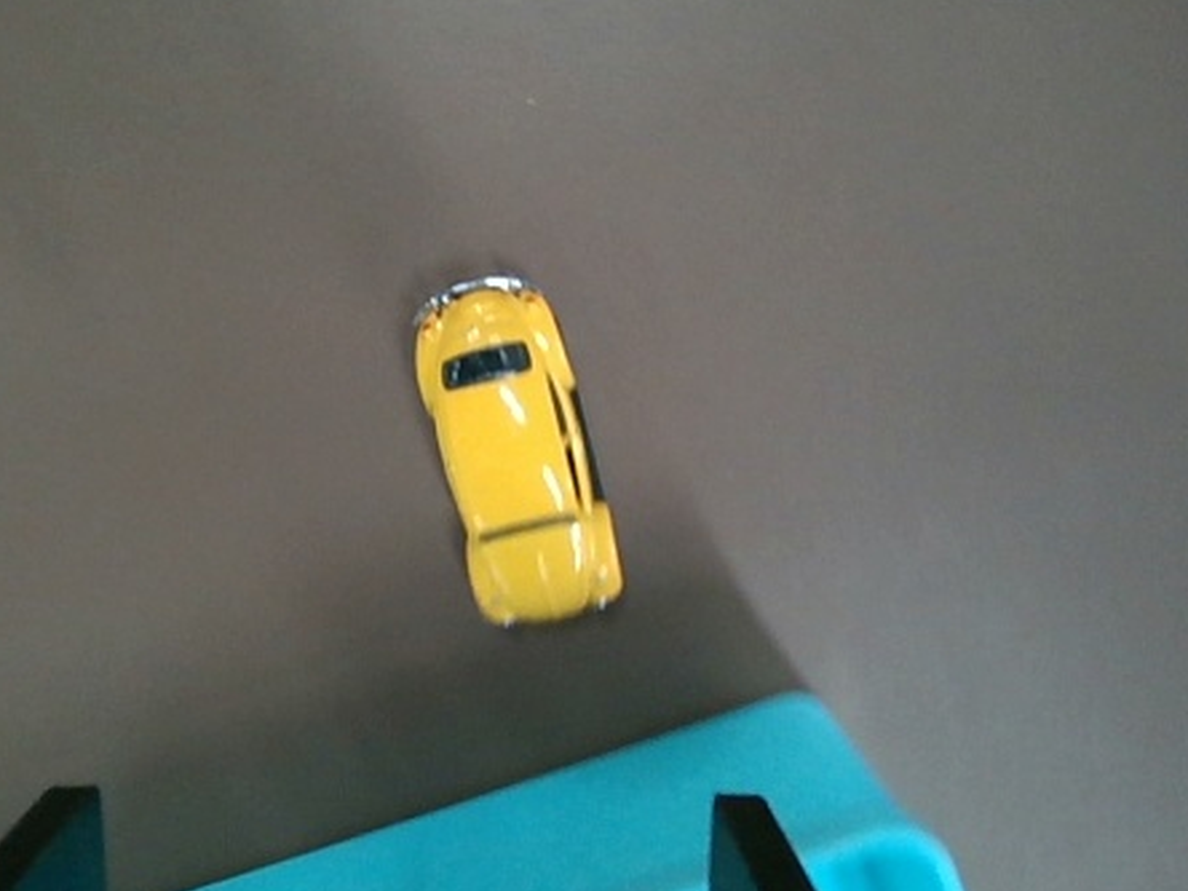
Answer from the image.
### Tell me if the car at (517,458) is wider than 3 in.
nope

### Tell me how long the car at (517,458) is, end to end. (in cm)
10.8

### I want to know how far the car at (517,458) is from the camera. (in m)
0.312

